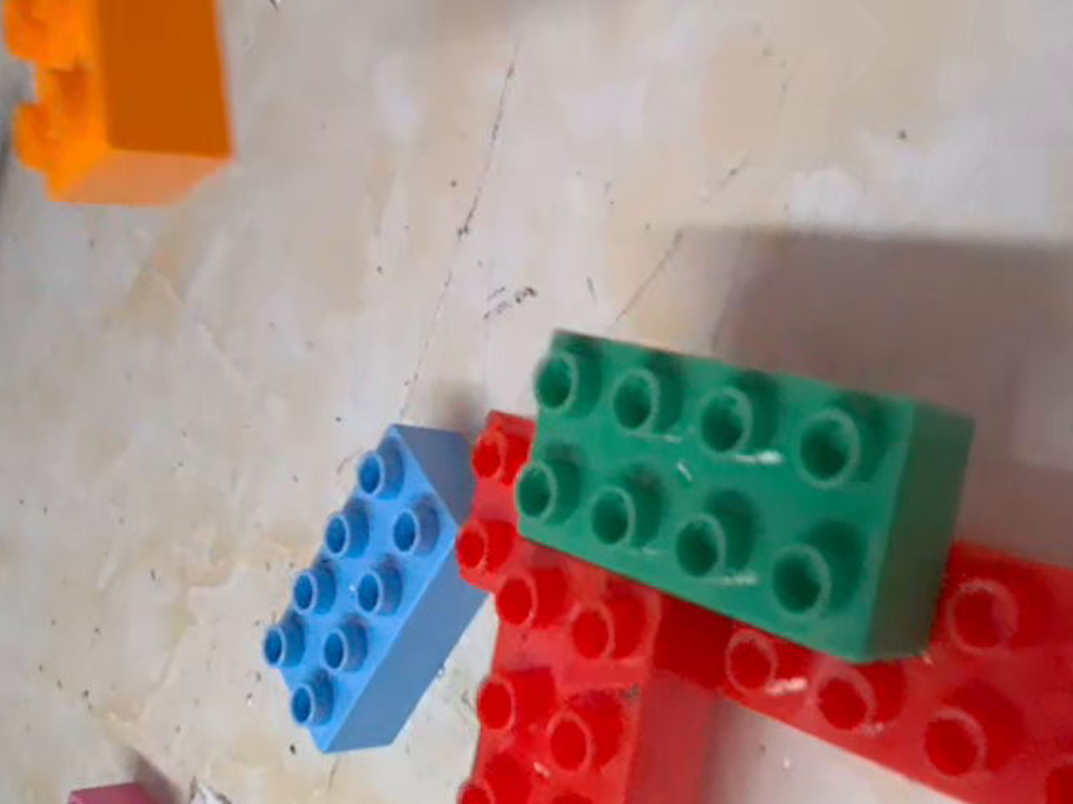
- Which way should I slide the crop box to centre the green brick at [756, 491], right or left?
[A] right [B] left
- [A] right
- Subtracting the camera distance of the blue brick at [379, 616] from that of the green brick at [756, 491], is the result positive or negative?
[A] positive [B] negative
- [B] negative
- Which has fewer pixel columns between it and the image's left edge: the green brick at [756, 491] or the blue brick at [379, 616]?
[A] the green brick [B] the blue brick
- [B] the blue brick
- If the photo were rotated 90 degrees clockwise, which would be further right: the blue brick at [379, 616] or the green brick at [756, 491]?
[A] the blue brick [B] the green brick
- [B] the green brick
